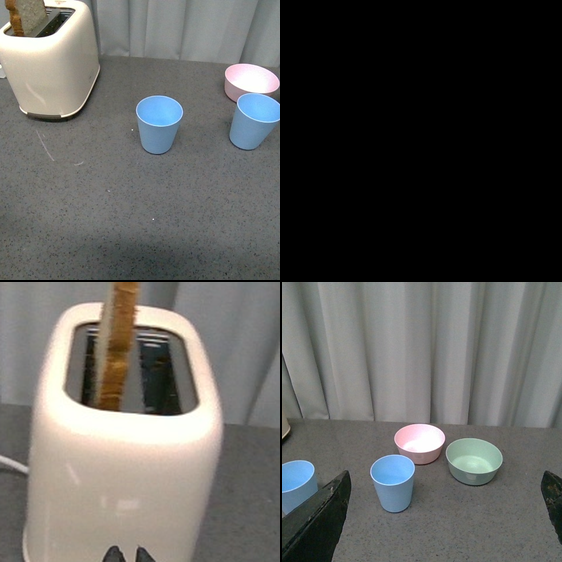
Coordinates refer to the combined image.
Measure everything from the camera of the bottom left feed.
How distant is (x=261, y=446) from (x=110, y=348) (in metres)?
0.36

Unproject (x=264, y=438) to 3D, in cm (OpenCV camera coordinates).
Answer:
(14.6, 2.1, 66.1)

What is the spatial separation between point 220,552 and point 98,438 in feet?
0.69

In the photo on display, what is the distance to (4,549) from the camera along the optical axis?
44.1 cm

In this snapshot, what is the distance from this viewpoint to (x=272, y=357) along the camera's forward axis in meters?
0.63

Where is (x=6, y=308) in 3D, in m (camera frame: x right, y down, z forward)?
(-0.147, -0.124, 0.584)

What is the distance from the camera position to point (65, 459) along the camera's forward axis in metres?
0.34

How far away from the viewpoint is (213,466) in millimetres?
362

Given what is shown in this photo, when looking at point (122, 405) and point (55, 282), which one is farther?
point (55, 282)

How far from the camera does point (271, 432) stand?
672mm

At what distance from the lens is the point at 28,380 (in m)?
0.63

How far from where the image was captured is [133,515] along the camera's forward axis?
0.35 metres

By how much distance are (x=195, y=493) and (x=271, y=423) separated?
34.2 cm

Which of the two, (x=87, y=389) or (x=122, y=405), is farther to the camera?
(x=87, y=389)

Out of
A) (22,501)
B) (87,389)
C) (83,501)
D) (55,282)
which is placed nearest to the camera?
(83,501)

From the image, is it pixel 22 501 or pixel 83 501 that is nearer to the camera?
pixel 83 501

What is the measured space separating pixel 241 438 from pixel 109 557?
576 millimetres

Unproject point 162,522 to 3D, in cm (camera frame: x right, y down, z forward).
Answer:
(1.5, 6.8, 36.3)

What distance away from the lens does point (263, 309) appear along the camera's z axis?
610 millimetres

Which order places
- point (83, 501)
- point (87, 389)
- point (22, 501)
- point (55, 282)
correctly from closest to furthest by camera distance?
point (83, 501), point (87, 389), point (22, 501), point (55, 282)

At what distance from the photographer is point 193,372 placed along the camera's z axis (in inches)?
15.83

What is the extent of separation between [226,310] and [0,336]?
0.25m

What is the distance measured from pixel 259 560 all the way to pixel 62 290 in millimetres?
336
